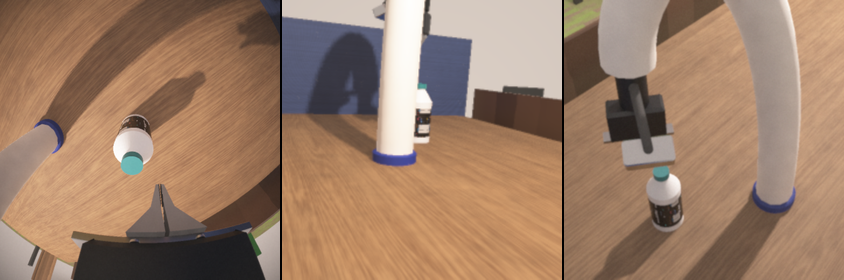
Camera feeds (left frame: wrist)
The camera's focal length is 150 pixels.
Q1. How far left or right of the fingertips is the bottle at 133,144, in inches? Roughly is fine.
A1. Just about 1 in left.

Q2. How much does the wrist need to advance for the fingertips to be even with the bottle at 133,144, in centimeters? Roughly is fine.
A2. 9 cm.

